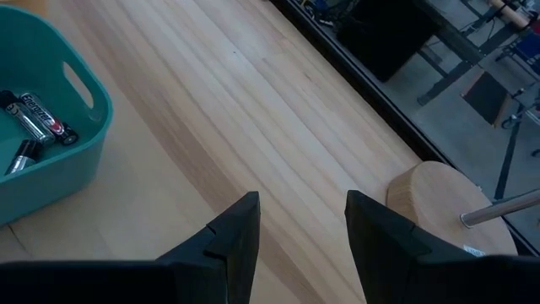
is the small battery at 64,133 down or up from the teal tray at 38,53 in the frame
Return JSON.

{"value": "down"}

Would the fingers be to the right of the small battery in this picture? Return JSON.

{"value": true}

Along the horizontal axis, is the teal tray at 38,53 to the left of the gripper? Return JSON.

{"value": true}

